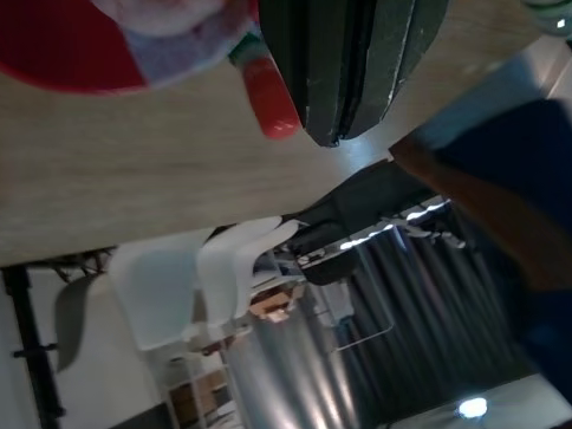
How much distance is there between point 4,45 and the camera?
0.613 feet

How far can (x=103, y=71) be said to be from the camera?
0.21 meters

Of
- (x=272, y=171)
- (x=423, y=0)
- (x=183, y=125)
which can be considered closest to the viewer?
(x=423, y=0)

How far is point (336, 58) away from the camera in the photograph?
75 mm

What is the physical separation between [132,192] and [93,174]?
0.242ft

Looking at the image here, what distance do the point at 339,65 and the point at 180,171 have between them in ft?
1.48

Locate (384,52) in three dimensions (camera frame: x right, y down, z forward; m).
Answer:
(0.016, -0.026, 0.074)

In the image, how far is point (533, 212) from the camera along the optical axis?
2.789 ft

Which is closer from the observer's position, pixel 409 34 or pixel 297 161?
pixel 409 34

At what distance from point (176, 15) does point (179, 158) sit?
0.30 m

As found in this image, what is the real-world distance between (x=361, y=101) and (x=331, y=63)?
12mm

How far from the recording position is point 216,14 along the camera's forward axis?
0.626 feet

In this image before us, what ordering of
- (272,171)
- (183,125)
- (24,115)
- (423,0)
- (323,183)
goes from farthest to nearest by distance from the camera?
1. (323,183)
2. (272,171)
3. (183,125)
4. (24,115)
5. (423,0)

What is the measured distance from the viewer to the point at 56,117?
1.114 ft

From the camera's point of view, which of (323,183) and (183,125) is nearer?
(183,125)

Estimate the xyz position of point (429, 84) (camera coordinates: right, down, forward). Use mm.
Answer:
(167, -151, 539)

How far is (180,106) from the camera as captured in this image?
0.39 m

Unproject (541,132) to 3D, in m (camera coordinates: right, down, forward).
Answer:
(0.483, -0.154, 0.876)

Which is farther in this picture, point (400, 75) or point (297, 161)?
point (297, 161)

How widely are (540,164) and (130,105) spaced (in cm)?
77.8

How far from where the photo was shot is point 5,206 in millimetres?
437

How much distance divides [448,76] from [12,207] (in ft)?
1.57

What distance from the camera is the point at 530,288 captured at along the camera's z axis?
851mm
